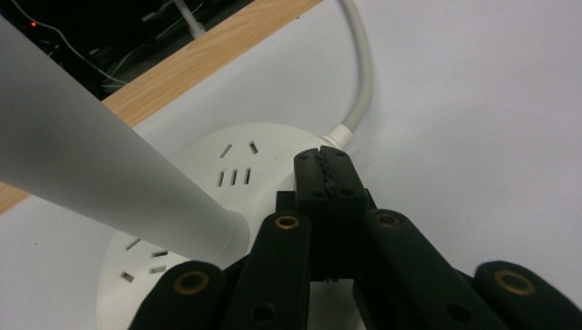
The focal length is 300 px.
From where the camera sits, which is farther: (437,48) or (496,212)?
(437,48)

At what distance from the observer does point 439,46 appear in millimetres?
166

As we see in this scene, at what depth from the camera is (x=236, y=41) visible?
266mm

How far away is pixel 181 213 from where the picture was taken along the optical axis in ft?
0.268

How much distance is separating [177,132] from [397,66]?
143mm

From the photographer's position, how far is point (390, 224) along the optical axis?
2.80 inches

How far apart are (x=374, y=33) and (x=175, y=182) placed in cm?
16.4

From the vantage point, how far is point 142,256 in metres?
0.120

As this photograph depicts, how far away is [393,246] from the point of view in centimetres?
6.3

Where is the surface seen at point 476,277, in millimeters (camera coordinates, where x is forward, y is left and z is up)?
(56, -36, -21)

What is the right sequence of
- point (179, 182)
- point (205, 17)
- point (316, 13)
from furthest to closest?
point (205, 17)
point (316, 13)
point (179, 182)

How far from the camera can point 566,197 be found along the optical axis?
111mm

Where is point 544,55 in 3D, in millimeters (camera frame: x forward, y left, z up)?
(144, -124, 53)

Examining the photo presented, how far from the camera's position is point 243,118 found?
184mm

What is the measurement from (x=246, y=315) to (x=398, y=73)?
6.11 inches

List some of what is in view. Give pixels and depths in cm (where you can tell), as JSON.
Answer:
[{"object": "white cable", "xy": [363, 76]}, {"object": "white stem", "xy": [89, 165], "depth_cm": 5.8}]

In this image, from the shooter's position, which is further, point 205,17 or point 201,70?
point 205,17

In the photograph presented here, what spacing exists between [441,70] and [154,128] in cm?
18.4
